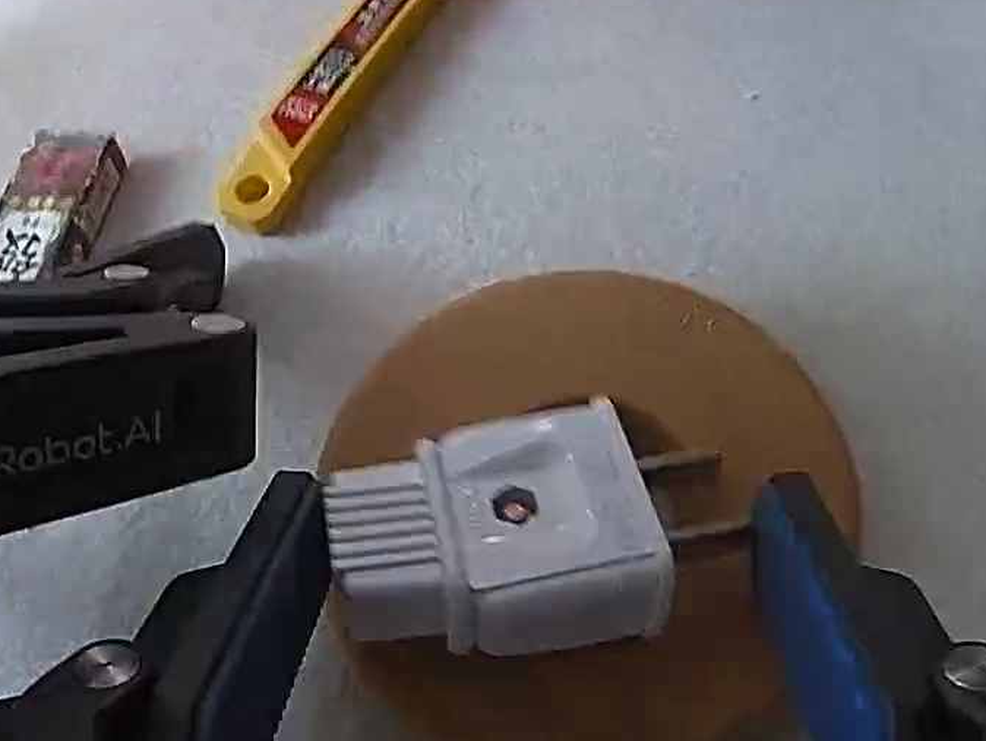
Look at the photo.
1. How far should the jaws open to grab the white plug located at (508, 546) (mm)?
42 mm.
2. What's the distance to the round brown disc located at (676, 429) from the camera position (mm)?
134 mm.
